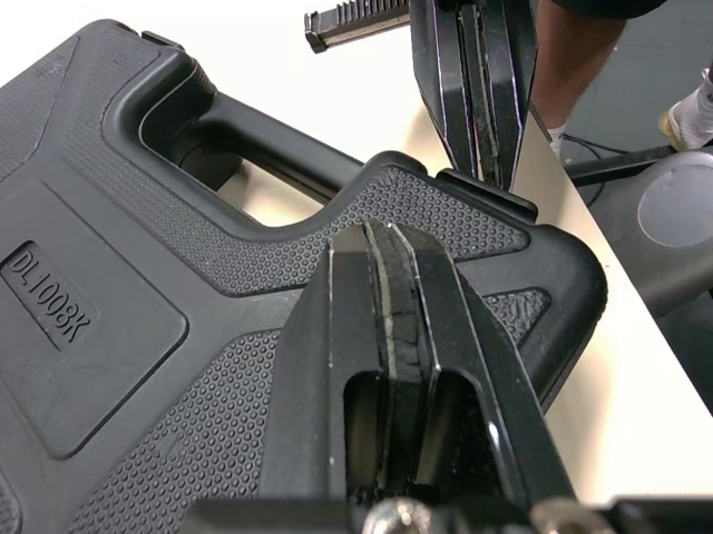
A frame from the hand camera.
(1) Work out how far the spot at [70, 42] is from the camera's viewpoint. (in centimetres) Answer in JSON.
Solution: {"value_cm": 18.8}
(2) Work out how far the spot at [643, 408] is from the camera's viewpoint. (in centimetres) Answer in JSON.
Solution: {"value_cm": 13.4}
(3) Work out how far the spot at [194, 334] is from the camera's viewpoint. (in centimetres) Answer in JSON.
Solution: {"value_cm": 10.5}
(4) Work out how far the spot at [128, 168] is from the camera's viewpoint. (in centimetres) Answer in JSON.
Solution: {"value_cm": 14.5}
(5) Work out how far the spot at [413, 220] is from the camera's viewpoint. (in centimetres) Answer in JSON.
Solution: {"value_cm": 11.4}
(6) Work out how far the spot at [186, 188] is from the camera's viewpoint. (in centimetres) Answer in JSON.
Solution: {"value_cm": 13.6}
